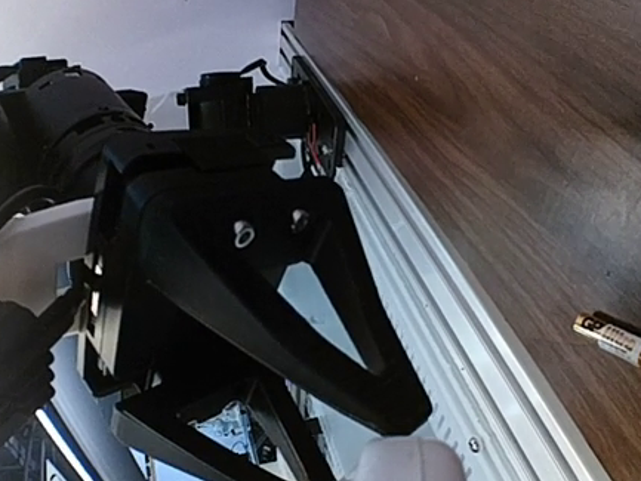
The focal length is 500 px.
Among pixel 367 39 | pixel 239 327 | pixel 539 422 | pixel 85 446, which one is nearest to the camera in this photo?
pixel 239 327

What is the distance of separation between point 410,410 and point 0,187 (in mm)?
160

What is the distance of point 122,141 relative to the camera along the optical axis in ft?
0.415

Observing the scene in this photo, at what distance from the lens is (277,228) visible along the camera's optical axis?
5.43 inches

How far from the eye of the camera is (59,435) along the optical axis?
4.288m

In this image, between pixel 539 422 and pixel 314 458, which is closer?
pixel 314 458

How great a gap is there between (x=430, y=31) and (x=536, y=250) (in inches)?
6.07

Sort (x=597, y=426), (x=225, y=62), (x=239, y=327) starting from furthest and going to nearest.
(x=225, y=62) > (x=597, y=426) > (x=239, y=327)

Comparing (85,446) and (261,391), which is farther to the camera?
(85,446)

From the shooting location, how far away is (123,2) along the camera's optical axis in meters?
0.592

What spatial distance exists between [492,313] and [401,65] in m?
0.181

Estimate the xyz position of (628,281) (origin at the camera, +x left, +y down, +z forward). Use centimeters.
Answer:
(-11.6, 1.6, 16.5)

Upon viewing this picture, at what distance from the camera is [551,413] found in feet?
0.711

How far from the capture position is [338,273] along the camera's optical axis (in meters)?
0.140

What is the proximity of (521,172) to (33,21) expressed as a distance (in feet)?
2.158

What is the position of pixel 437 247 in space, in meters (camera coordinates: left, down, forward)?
(-0.075, 0.005, 0.317)

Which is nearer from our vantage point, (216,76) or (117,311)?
(117,311)

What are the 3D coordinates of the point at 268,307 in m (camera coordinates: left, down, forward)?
(0.012, 0.015, 0.113)

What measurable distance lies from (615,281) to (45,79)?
25.4 centimetres

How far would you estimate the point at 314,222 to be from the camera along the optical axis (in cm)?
14.4

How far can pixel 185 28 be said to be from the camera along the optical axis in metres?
0.642

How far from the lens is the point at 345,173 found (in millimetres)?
479

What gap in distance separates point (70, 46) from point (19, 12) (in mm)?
91
